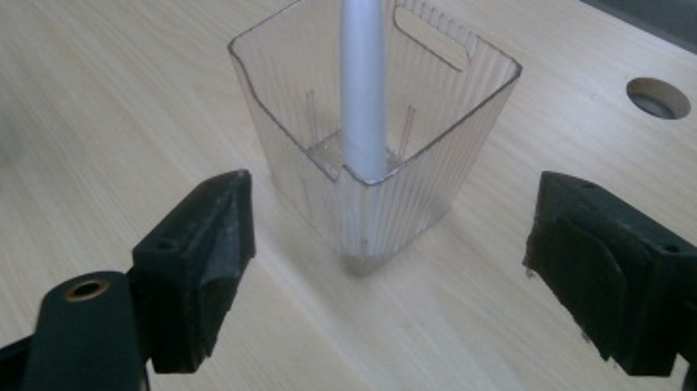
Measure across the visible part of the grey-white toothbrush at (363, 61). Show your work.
Actual size ≈ 2.3 cm
Edge pixels: (341, 62), (385, 61)
Size in pixels = sqrt((385 - 341)^2 + (62 - 61)^2) = 44 px
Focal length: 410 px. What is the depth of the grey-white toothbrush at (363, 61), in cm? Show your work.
Distance = focal length * actual size / size in pixels = 410 * 2.3 / 44 = 21.4 cm
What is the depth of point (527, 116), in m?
0.321
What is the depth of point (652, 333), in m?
0.067
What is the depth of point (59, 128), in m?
0.301
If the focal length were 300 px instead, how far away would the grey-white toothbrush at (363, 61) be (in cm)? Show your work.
Distance = focal length * actual size / size in pixels = 300 * 2.3 / 44 = 15.7 cm
